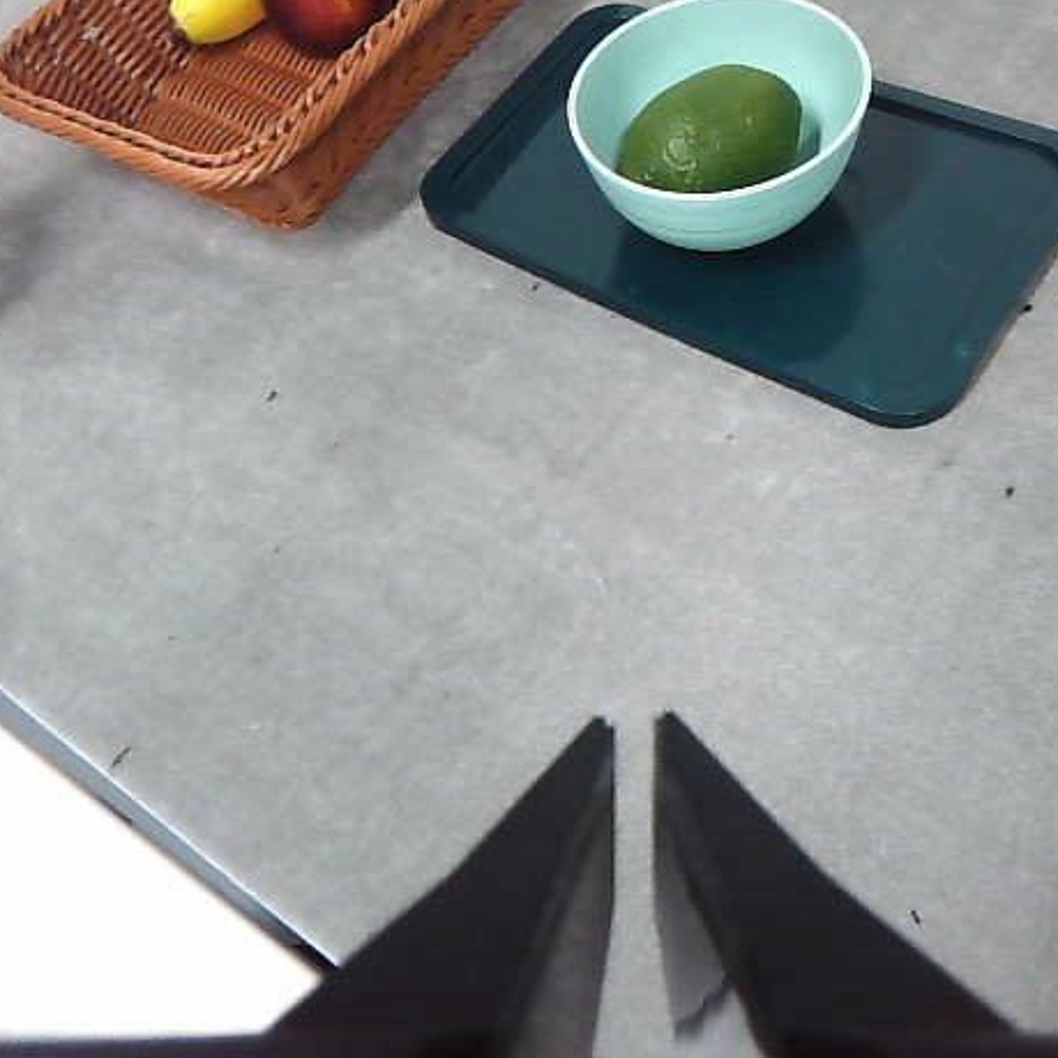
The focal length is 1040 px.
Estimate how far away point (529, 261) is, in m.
0.455
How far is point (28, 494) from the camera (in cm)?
43.5
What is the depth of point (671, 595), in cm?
37.1
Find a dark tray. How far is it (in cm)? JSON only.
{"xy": [911, 275], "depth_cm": 42.3}
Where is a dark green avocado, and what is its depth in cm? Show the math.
Location: (715, 127)
Opposite edges: (630, 129), (798, 129)
Span in pixels = 798 − 630 = 168 px
Actual span ≈ 6.7 cm
Depth = focal length × actual span / span in pixels = 1040 × 6.7 / 168 = 41.5 cm
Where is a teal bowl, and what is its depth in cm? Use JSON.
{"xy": [817, 176], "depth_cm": 39.3}
